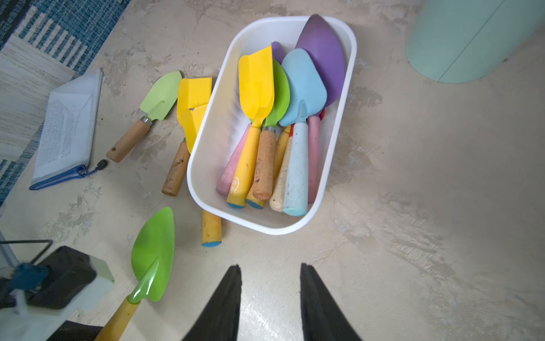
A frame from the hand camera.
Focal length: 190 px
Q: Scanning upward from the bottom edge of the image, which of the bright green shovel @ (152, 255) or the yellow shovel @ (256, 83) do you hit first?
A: The bright green shovel
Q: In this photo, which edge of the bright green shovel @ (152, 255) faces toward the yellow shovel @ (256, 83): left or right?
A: Right
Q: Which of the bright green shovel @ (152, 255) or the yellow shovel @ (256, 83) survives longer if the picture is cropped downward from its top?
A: The bright green shovel
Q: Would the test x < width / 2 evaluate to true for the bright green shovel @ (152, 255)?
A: Yes
